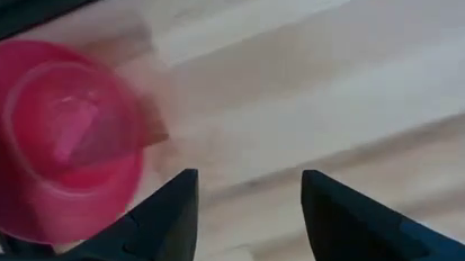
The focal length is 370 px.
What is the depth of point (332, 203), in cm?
8.4
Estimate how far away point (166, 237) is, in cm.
6.3
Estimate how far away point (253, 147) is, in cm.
23.2
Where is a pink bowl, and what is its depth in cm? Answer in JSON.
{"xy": [44, 141], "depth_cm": 24.1}
